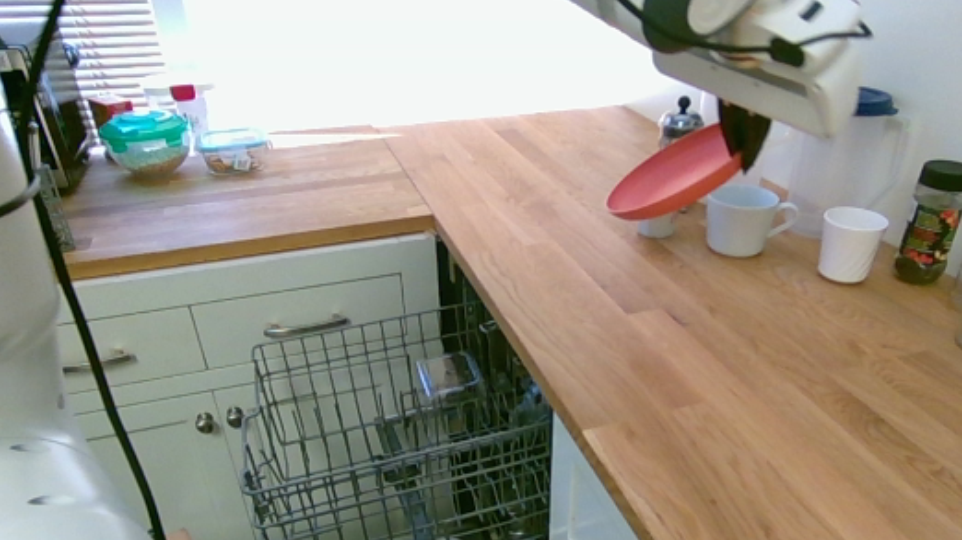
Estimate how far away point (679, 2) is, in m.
0.477
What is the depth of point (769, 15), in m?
0.555
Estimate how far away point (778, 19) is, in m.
0.554
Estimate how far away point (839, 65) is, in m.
0.568
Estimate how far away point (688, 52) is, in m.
0.661
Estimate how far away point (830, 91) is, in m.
0.570
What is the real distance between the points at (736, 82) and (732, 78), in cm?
0.5
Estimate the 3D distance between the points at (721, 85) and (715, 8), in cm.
17.4
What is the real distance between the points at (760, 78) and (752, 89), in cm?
1.5
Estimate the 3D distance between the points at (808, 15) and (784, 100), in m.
0.078
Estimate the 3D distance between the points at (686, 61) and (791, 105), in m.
0.113
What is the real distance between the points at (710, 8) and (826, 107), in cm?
15.5
